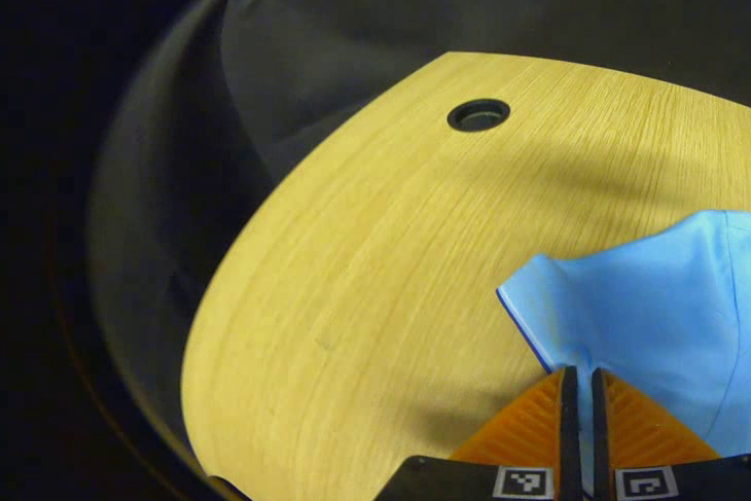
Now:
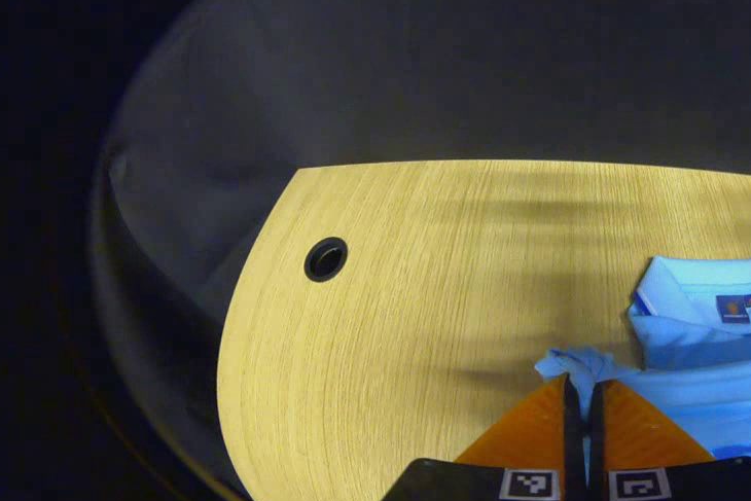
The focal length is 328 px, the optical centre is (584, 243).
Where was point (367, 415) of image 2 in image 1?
[477, 278]
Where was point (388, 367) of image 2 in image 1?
[536, 225]
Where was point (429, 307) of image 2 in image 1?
[609, 175]
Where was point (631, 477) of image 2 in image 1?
on the gripper
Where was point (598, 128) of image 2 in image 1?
out of view
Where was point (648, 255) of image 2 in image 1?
out of view
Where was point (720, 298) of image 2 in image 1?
out of view
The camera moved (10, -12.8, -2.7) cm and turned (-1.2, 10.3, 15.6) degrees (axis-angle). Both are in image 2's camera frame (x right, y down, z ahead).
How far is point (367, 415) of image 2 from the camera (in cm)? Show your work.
Match in image 1: (477, 278)
Lens distortion: too large to triangulate
Estimated depth ≈ 20.2 cm
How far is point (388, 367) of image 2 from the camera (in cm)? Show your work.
Match in image 1: (536, 225)
Lens distortion: too large to triangulate
Estimated depth ≈ 23.4 cm
